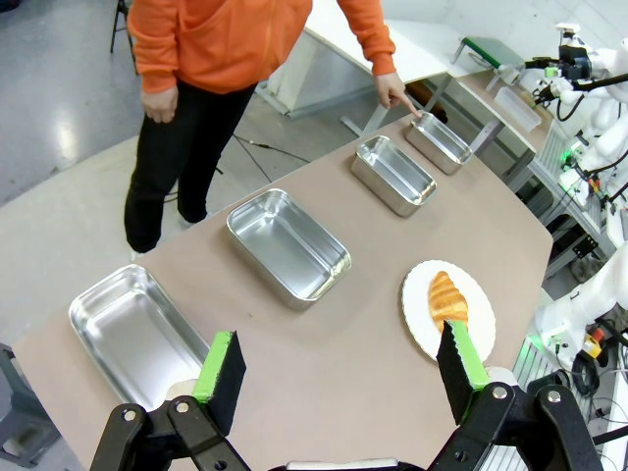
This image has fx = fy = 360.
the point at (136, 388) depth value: 15 in
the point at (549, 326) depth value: 34 in
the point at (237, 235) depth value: 20 in
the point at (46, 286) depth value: 46 in
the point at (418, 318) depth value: 24 in
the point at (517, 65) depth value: 69 in
